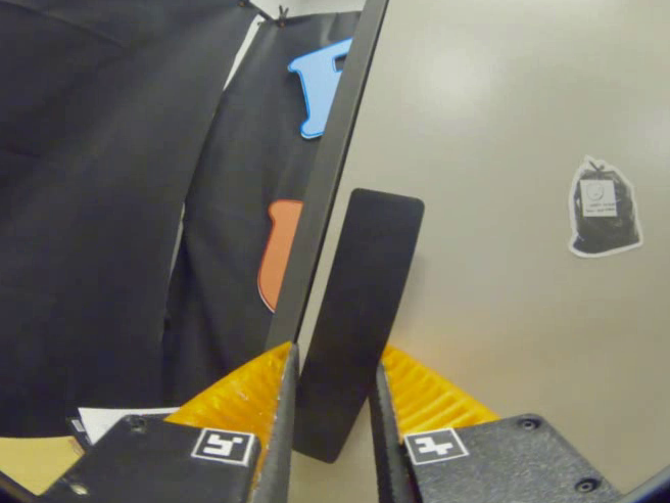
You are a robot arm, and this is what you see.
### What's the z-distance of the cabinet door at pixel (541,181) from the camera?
about 127 mm

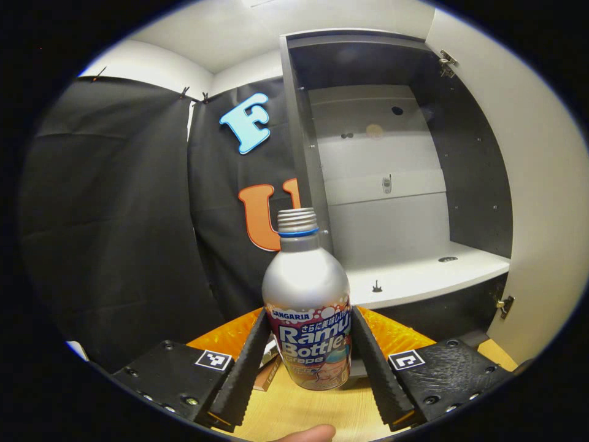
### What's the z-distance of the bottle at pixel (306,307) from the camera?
about 96 mm

